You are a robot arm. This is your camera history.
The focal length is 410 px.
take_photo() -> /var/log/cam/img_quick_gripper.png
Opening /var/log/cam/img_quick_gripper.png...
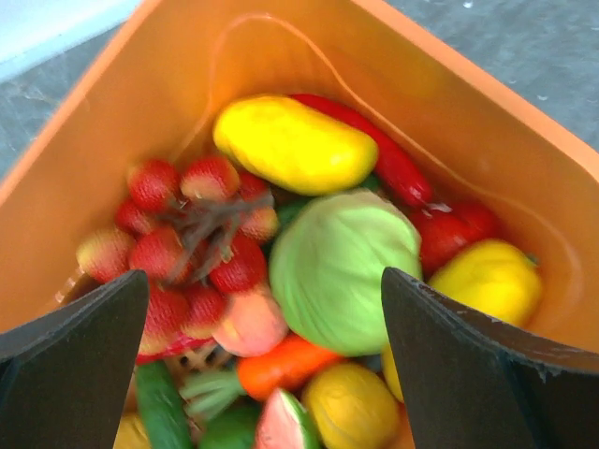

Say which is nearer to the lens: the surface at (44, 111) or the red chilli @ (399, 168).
red chilli @ (399, 168)
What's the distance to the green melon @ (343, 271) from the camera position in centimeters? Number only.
21.5
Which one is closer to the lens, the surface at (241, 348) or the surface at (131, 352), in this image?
surface at (131, 352)
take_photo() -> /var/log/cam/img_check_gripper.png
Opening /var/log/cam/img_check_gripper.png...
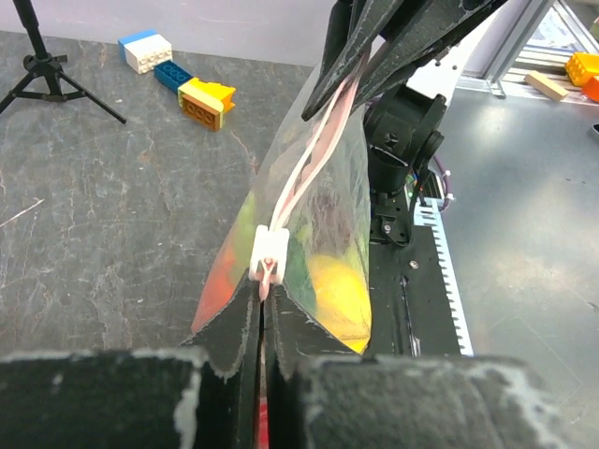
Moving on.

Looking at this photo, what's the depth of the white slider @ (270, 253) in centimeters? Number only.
13.3
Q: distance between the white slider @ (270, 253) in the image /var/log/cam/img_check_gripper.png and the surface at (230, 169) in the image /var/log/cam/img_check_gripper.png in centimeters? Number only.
42.7
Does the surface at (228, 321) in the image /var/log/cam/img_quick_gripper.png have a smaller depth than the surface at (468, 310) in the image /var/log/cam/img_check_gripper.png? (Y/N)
Y
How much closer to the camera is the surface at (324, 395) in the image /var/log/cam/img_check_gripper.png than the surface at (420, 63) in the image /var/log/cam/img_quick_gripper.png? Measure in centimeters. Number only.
15.4
